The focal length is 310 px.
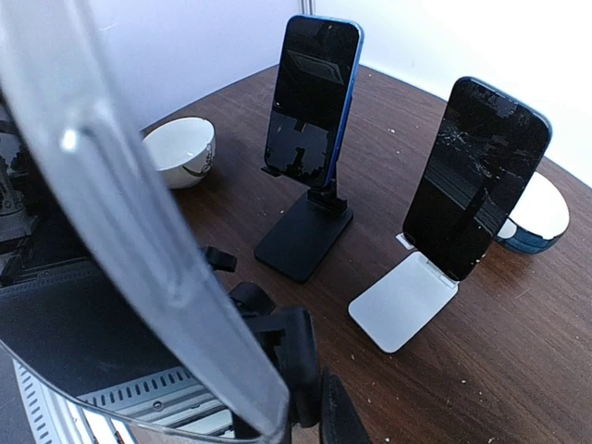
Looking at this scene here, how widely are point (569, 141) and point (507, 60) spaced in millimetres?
184

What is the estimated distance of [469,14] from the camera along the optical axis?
1.409 feet

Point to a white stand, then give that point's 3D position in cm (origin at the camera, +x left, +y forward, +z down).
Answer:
(403, 302), at (-10.3, 29.5, 8.2)

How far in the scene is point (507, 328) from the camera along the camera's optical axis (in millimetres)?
267

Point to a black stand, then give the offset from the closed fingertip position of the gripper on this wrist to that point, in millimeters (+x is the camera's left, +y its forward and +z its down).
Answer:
(305, 237), offset (-4, 263, -35)

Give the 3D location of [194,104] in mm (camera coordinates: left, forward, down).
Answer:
(217, 590, -238)

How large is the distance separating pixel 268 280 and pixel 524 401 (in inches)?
11.82

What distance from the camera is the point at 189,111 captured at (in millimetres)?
573

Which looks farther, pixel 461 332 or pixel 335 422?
pixel 461 332

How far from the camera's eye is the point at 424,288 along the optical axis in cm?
30.2

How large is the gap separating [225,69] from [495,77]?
0.579 meters

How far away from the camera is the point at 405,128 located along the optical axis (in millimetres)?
486

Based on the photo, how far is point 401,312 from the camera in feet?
0.948

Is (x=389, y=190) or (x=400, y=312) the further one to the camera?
(x=389, y=190)

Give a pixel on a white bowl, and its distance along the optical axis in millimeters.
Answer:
(180, 148), 453 millimeters

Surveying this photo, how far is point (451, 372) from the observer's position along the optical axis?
250mm

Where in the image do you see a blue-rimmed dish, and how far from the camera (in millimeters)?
(536, 217), 302 millimeters

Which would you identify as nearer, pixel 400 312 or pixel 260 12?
pixel 400 312

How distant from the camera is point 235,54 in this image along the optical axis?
25.70 inches

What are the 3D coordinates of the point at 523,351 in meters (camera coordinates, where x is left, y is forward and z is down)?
(-0.230, 0.248, 0.136)

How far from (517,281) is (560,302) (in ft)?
0.216
